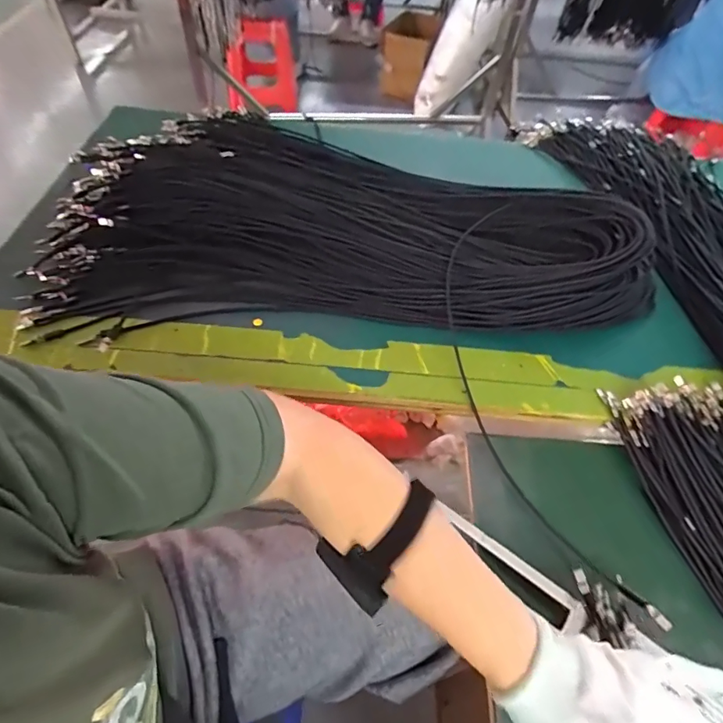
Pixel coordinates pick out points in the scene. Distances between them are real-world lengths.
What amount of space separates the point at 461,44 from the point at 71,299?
214.8 cm

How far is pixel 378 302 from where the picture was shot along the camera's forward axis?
0.57m

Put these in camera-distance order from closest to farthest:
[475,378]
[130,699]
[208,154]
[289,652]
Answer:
[130,699]
[289,652]
[475,378]
[208,154]

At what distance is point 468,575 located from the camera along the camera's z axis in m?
0.32

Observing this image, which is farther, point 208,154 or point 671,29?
point 671,29

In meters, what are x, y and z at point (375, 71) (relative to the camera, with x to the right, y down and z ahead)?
(0.075, -1.493, 2.332)

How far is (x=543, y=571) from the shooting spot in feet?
1.39

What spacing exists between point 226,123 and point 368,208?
0.30 meters

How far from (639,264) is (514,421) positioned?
24.5cm

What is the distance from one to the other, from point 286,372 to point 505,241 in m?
0.34

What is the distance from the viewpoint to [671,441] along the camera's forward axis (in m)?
0.47

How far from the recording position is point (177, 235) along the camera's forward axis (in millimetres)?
590

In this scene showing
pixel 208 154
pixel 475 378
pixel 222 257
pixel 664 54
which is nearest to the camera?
pixel 475 378

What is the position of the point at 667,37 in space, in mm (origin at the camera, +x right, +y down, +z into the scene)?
(1356, -1433, 1996)

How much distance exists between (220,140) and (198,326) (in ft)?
1.07

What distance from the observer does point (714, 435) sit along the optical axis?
497 millimetres

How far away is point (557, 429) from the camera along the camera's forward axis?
51.1 centimetres

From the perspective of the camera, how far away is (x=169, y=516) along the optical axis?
273 mm

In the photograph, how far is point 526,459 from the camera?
0.50 meters

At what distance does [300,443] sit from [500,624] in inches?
7.33

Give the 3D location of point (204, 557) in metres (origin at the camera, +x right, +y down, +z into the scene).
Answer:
(-0.163, 0.203, 0.473)

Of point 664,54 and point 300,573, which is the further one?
point 664,54

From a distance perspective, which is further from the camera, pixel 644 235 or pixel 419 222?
pixel 419 222
